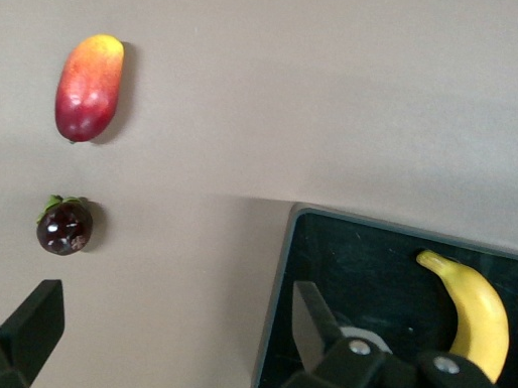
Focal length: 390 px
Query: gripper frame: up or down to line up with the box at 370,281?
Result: In the tool frame, the vertical direction toward the box at 370,281 is down.
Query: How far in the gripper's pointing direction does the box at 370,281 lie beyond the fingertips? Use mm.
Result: Something like 250 mm.
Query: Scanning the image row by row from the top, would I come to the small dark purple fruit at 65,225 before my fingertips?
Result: Yes.
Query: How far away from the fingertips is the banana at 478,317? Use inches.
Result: Roughly 14 in.
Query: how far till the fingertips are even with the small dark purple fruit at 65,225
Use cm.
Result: The small dark purple fruit at 65,225 is 25 cm ahead.
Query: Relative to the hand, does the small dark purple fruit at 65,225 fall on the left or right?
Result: left
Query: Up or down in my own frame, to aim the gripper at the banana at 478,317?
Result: To aim directly at the banana at 478,317, the end effector must shift, in its own frame, down.
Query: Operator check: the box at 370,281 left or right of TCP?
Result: Easy: right.
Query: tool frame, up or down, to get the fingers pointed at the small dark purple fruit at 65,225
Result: For pointing at the small dark purple fruit at 65,225, the required vertical shift in gripper coordinates is down.
